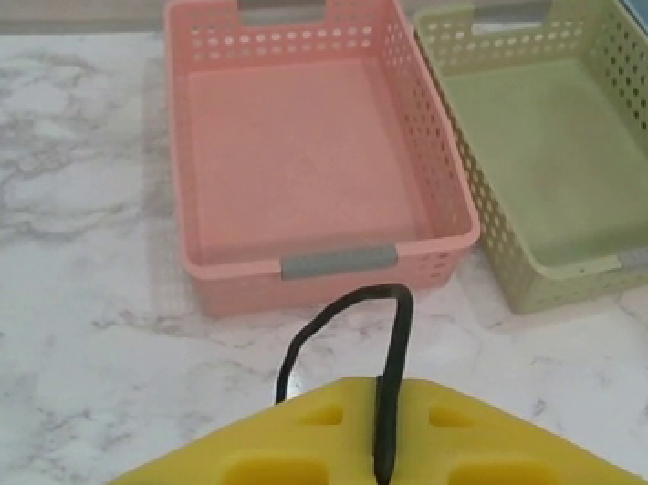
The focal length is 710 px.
Let me know the depth of the point at <203, 239>. (in centimetres)
~58.2 cm

What's the camera's distance to the point at <645, 456>, in centimetres?
~49.7 cm

What's the z-distance of the point at <428, 186> from the camera, in centimetres?
~59.8 cm

The point at <486, 427> vs the point at <369, 135>: is the first one nearer the camera?
Yep

Which is farther out, the point at <647, 152> or the point at <260, 480>?
The point at <647, 152>

What's the length of the vector from the point at <486, 427> to the point at <645, 456>, in centimetres?
~48.8 cm

How far does the point at <203, 239> sit from the point at <428, 186>, in centimetres?
~19.0 cm

